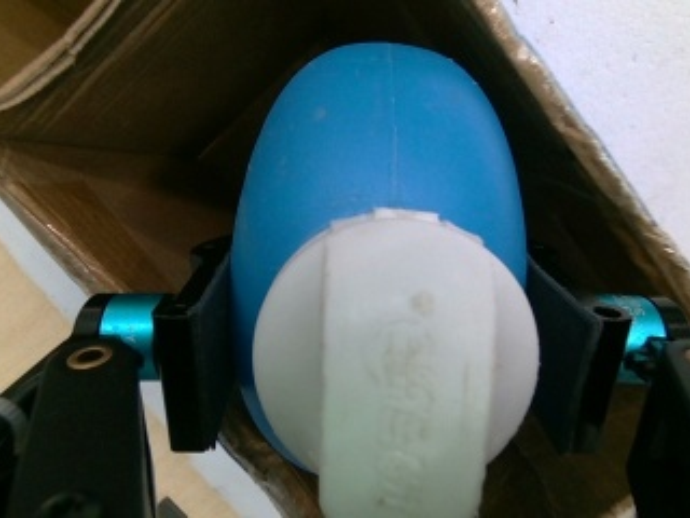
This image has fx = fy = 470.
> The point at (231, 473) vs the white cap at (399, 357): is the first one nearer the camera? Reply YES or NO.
NO
